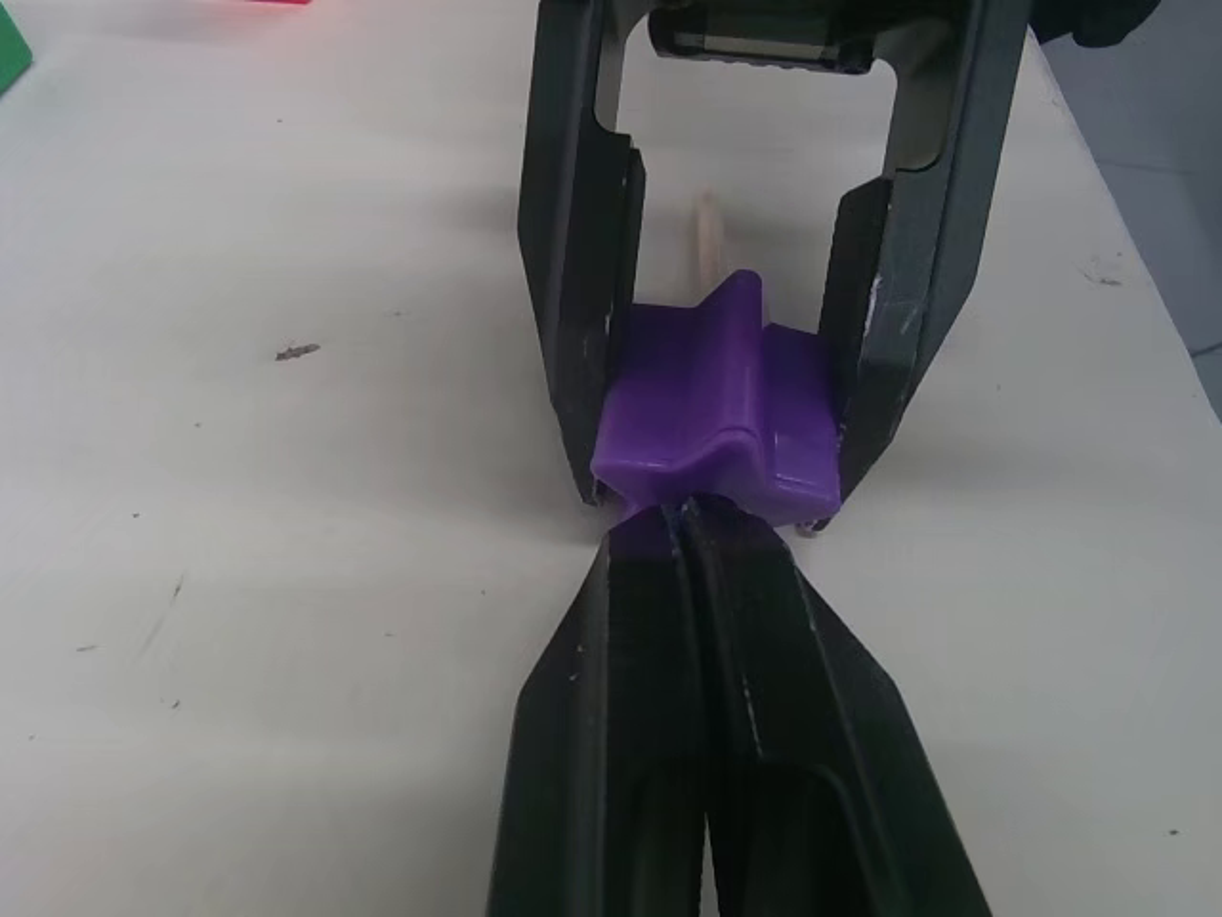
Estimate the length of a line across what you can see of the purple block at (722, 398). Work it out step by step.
Physical size ≈ 3.0 cm
Opposite edges: (608, 398), (829, 398)
Apparent size = 829 - 608 = 221 px
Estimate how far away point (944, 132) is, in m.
0.090
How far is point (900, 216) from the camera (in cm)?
9.0
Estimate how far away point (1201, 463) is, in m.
0.123
